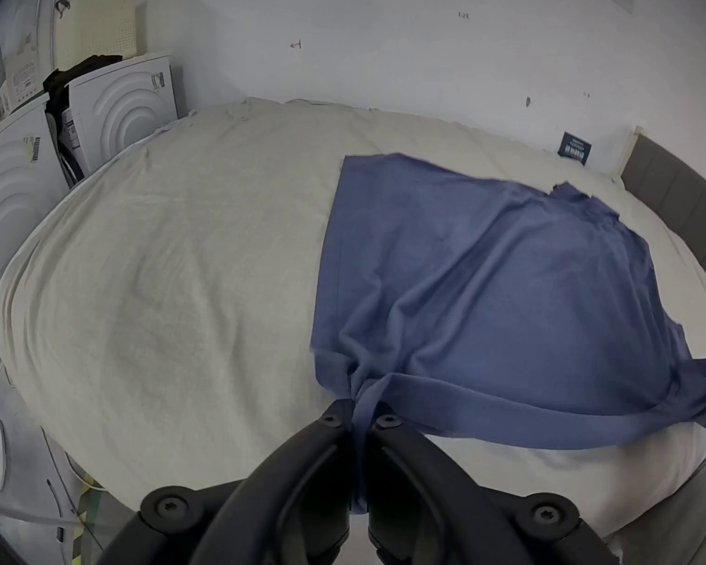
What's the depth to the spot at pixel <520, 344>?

~21.3 cm.

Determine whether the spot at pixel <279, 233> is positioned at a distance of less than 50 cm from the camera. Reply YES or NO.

YES.

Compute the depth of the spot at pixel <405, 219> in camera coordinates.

~32.2 cm.

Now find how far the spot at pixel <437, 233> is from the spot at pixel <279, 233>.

~18.9 cm.

